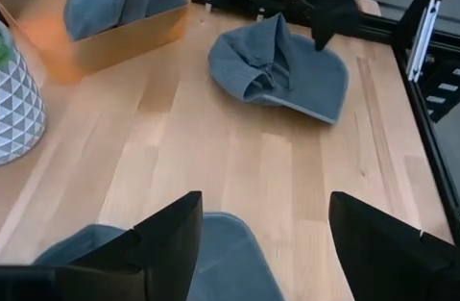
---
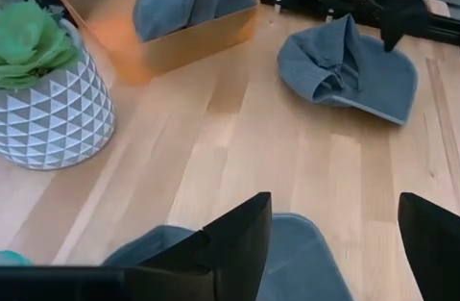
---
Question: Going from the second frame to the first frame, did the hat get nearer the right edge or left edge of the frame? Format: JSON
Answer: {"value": "left edge"}

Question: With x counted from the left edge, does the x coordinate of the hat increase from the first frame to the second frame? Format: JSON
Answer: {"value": "yes"}

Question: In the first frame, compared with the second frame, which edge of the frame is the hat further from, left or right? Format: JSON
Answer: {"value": "right"}

